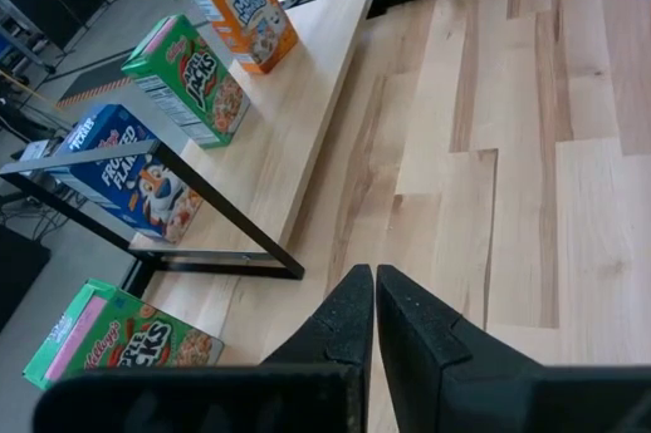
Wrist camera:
Query: To push the blue cereal box at (x=127, y=183) off the farther of the photo's left and right edges, which side of it do I poke, left or right?
Result: left
Query: If the image were flipped top to bottom before planning, on which side, left or right, would the blue cereal box at (x=127, y=183) appear?
Result: left
